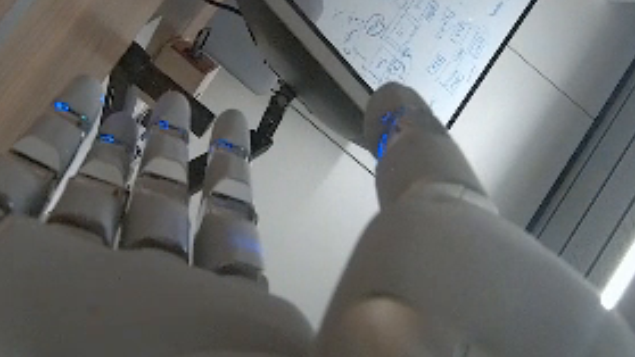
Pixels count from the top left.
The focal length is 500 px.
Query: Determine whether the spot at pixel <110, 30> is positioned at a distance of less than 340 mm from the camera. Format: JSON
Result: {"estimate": false}
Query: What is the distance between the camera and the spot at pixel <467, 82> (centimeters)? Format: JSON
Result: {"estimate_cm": 200.7}
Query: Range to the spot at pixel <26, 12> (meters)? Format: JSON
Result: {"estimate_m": 0.299}
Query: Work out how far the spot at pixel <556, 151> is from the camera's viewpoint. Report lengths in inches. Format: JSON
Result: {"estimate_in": 92.5}
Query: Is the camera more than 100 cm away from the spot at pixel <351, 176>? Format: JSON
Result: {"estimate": true}
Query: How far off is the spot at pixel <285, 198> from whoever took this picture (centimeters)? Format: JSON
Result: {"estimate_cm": 220.2}
